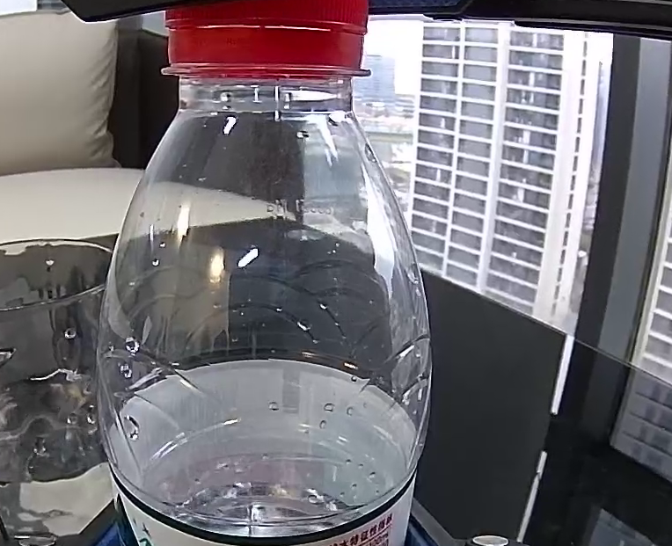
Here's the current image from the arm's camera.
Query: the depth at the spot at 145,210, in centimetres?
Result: Estimated at 9.7 centimetres.
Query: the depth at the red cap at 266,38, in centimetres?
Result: Estimated at 9.1 centimetres.
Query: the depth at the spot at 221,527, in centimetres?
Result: Estimated at 9.3 centimetres.
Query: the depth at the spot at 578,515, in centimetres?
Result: Estimated at 26.6 centimetres.
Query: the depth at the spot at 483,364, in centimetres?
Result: Estimated at 40.6 centimetres.
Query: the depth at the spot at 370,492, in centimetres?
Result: Estimated at 10.1 centimetres.
